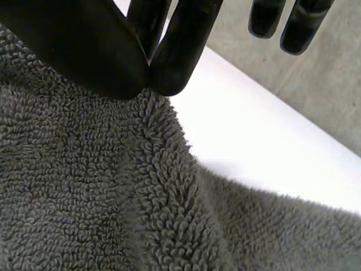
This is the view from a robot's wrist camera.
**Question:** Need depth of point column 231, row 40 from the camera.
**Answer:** 0.602 metres

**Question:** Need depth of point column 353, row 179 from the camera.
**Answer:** 0.411 metres

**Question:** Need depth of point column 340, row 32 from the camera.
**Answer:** 0.487 metres

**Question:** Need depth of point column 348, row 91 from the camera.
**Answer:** 0.487 metres

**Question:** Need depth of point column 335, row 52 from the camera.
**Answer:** 0.493 metres

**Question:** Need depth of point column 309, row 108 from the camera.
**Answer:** 0.524 metres

